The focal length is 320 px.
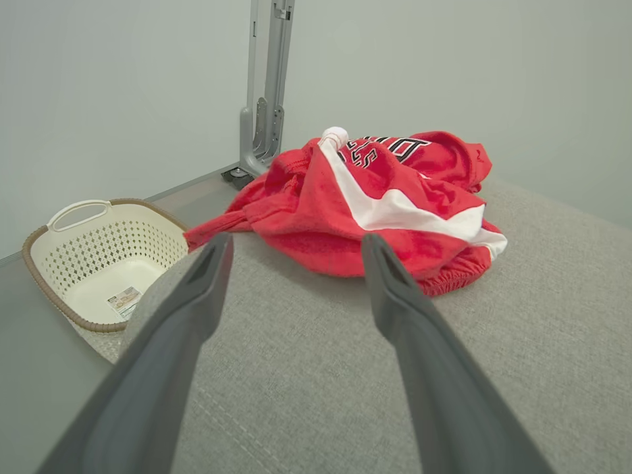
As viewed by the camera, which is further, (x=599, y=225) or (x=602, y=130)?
(x=602, y=130)

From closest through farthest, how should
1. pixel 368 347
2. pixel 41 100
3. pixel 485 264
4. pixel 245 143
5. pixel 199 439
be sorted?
pixel 199 439 → pixel 368 347 → pixel 485 264 → pixel 41 100 → pixel 245 143

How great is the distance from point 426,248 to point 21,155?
25.94 inches

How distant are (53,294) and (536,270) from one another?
0.614 metres

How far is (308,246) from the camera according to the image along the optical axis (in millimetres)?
242

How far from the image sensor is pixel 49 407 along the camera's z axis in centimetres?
43.5

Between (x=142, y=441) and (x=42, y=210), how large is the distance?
2.366 feet

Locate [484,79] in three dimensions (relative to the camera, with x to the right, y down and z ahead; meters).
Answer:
(0.360, -0.336, 0.699)

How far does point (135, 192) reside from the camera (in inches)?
28.19

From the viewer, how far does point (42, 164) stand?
0.527 meters

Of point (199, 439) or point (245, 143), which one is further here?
point (245, 143)

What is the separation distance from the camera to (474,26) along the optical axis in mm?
666

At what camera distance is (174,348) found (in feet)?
0.219

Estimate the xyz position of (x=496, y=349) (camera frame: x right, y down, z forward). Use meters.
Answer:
(0.128, 0.080, 0.241)

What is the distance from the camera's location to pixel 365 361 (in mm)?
222

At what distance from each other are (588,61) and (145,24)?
2.730 ft

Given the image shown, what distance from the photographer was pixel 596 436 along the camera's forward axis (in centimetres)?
20.4

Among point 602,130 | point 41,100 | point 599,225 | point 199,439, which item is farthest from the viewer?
point 602,130

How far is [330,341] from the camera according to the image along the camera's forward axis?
23.0 centimetres

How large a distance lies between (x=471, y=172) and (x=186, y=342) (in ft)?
1.063

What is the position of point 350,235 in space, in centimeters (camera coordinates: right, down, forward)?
(2.3, -0.1, 22.5)

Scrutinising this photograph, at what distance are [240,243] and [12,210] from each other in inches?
21.05

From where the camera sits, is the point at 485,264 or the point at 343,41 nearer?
the point at 485,264
